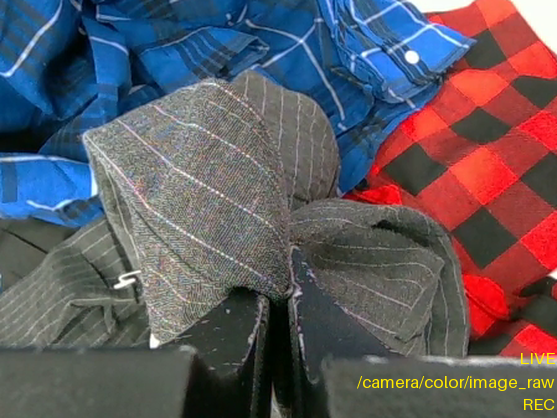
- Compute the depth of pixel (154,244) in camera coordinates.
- It's 114mm away.
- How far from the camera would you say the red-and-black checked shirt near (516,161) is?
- Depth: 402mm.
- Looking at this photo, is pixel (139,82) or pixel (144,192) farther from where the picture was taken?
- It's pixel (139,82).
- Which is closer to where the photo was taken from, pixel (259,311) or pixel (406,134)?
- That would be pixel (259,311).
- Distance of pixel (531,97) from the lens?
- Its depth is about 438mm.
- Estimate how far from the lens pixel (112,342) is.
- Its depth is about 417mm.
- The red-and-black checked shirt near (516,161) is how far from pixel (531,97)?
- Around 81mm.
